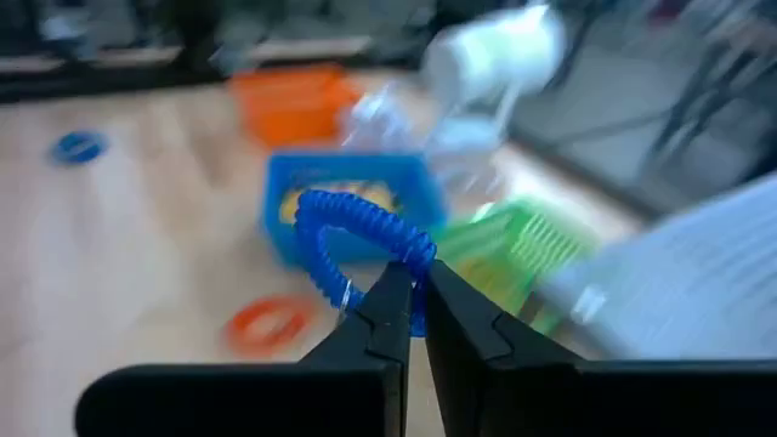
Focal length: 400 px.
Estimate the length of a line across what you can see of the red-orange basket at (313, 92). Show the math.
Physical size ≈ 13.8 cm
Opposite edges: (241, 111), (354, 103)
Apparent size = √((354 − 241)² + (111 − 103)²) = 113 px
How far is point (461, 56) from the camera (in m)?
0.47
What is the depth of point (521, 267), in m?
0.38
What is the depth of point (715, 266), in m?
0.21
